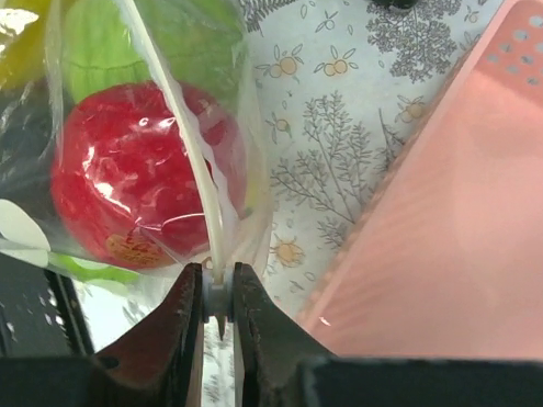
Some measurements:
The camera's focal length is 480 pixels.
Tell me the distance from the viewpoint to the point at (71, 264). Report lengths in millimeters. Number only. 190
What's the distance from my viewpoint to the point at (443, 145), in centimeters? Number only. 34.1
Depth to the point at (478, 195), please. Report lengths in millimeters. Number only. 340
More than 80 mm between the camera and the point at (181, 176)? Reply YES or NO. YES
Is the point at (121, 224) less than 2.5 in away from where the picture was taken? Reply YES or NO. NO
